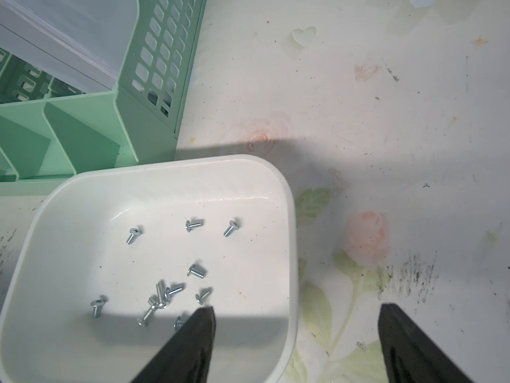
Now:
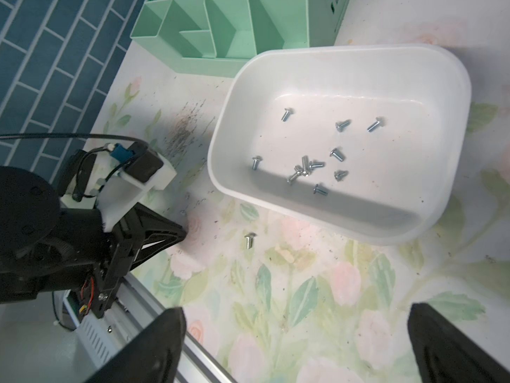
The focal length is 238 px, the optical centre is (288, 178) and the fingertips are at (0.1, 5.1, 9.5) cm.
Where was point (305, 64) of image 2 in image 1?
[134, 181]
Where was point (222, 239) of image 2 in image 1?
out of view
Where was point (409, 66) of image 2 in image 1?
[242, 171]
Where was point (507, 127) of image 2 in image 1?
[341, 207]
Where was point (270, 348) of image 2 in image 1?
out of view
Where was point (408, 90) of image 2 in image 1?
[253, 188]
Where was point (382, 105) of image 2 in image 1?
[235, 205]
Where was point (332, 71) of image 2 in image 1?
[168, 183]
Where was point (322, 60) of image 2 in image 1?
[152, 176]
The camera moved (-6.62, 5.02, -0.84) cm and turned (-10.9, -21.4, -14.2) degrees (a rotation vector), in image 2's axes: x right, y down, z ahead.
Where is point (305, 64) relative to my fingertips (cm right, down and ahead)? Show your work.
In image 1: (134, 181)
Lens distortion: small
Corrected for the turn = (134, 181) rotated by (10.9, 21.4, 14.2) degrees = (245, 115)
Shift in x = 245 - 305 = -60 px
Pixels from centre = 245 - 288 = -43 px
Depth = (focal length * move right - pixels from centre * move ahead) / shift = (238 * (-6.62) - (-43) * (-0.84)) / (-60) = (-1575.56 - 36.12) / (-60) = -1611.68 / (-60) = 26.9 cm
Right of the camera ~ 1.9 cm
Down from the camera ~ -12.0 cm
Offset = (right, down, depth) - fingertips = (1.9, -12.0, 26.9) - (0.1, 5.1, 9.5) = (1.8, -17.1, 17.4) cm
Between the fingers? no
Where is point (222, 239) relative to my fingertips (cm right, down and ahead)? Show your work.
In image 1: out of view, so can't triangulate
Depth by eye ~ 32.7 cm
Right of the camera ~ -9.1 cm
Down from the camera ~ 7.8 cm
Offset = (right, down, depth) - fingertips = (-9.1, 7.8, 32.7) - (0.1, 5.1, 9.5) = (-9.2, 2.7, 23.2) cm
Between the fingers? no
